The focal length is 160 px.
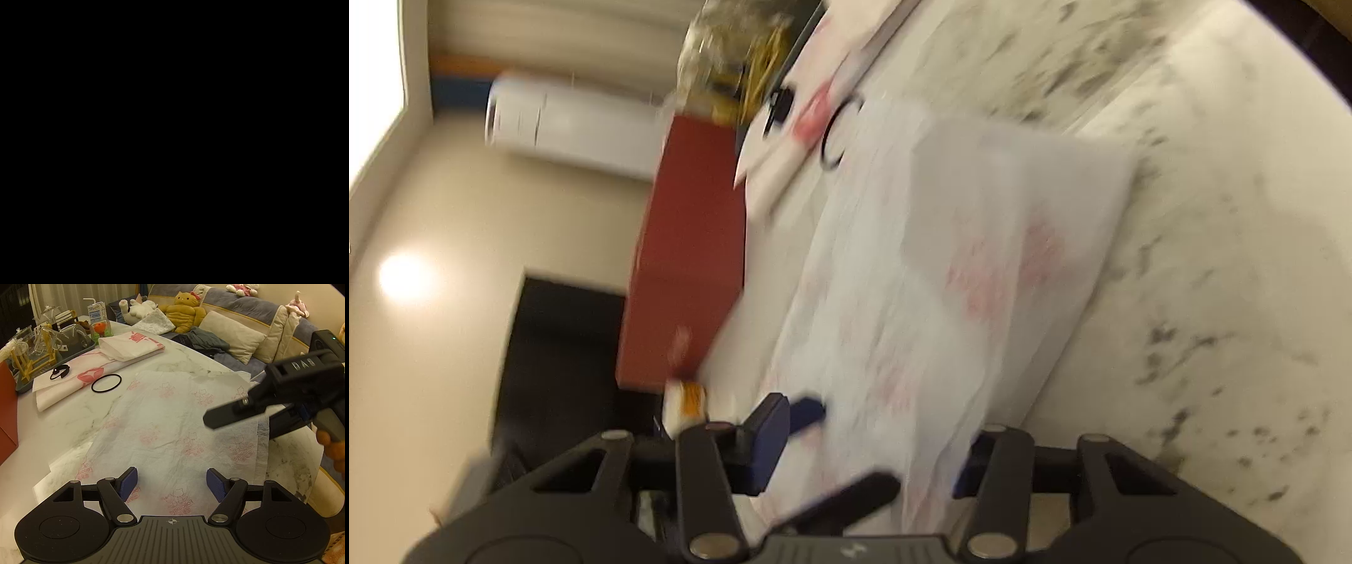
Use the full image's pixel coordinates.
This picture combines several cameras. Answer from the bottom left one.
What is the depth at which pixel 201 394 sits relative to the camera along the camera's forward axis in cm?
23.4

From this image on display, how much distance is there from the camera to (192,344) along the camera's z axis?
91.7 cm

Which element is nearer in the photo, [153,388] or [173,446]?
[173,446]

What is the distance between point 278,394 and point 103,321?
0.459 m

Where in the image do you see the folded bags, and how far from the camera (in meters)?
[129, 346], 0.300 meters

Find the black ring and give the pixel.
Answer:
(106, 383)

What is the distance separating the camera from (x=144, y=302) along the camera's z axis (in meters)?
1.261

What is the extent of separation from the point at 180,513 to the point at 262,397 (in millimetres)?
126

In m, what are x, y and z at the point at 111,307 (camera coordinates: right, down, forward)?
(-0.642, -1.332, 1.230)

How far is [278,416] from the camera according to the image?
6.17 inches

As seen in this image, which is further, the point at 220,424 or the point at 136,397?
the point at 136,397

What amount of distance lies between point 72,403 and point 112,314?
1709 mm

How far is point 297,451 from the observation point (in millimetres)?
182

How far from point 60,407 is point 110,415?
0.356 ft

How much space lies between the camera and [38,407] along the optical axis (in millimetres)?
203

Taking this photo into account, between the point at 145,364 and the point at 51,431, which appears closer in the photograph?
the point at 51,431

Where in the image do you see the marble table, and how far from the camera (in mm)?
(64, 423), 205 mm

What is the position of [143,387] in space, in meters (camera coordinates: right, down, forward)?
(-0.046, -0.073, 0.245)

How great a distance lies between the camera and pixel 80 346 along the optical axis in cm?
33.3

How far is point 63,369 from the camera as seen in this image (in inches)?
10.69
